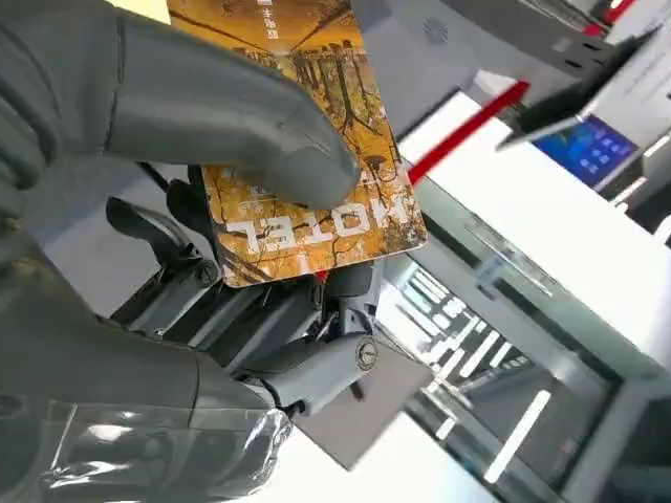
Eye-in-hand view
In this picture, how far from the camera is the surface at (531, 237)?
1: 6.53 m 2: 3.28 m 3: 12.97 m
2
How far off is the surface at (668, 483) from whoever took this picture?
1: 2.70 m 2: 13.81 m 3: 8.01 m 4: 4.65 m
1
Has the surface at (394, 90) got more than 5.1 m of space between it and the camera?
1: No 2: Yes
1
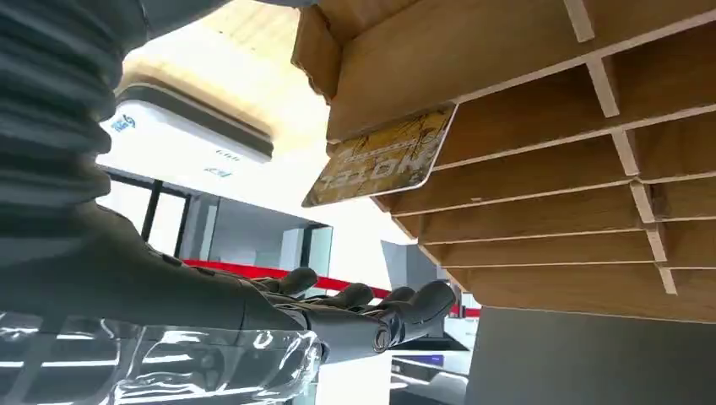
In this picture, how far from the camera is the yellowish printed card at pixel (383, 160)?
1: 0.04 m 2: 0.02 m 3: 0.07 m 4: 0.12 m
4
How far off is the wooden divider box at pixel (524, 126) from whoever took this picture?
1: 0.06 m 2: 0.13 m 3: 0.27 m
2
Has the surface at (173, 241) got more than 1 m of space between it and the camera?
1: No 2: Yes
2
